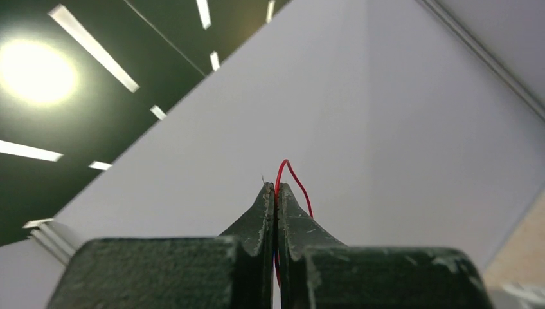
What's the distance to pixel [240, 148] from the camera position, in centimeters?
Estimated at 76.0 cm.
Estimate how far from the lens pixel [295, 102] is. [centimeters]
I'd say 79.2 cm.
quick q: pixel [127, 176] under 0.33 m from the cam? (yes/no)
No
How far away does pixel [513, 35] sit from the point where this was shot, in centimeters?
Around 77.6 cm.
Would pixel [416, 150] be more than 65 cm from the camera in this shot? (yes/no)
Yes
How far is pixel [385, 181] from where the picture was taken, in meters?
That's 0.802 m.
